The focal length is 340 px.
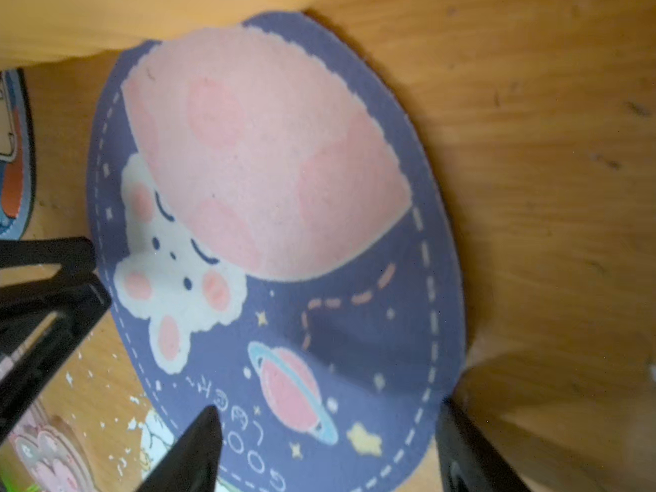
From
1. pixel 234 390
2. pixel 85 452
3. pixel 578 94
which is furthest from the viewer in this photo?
pixel 85 452

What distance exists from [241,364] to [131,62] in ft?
0.379

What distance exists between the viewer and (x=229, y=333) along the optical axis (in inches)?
5.25

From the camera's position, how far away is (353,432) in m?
0.114

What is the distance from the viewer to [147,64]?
0.117m

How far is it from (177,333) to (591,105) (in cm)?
15.8

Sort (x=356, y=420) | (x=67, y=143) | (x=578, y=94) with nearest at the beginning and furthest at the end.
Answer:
1. (x=578, y=94)
2. (x=356, y=420)
3. (x=67, y=143)

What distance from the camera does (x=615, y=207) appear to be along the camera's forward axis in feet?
0.224

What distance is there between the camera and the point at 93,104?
0.141m

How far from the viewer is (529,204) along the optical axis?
0.075 metres

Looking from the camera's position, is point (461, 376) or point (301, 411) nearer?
point (461, 376)

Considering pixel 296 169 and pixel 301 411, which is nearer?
pixel 296 169

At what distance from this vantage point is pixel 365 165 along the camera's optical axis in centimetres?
9.0

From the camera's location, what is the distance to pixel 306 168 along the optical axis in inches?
3.87

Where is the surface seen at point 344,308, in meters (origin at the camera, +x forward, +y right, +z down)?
(0.105, 0.005, 0.018)

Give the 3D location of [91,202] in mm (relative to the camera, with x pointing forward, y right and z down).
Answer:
(160, -116, -20)

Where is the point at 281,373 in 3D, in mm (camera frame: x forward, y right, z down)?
(124, -17, 43)

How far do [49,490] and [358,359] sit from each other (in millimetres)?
377

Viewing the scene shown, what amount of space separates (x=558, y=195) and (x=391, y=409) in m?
0.071

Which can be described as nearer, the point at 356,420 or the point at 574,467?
the point at 574,467

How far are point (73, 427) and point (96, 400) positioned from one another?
0.058 m

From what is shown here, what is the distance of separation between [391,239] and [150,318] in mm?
126

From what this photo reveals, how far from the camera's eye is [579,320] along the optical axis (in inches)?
3.00
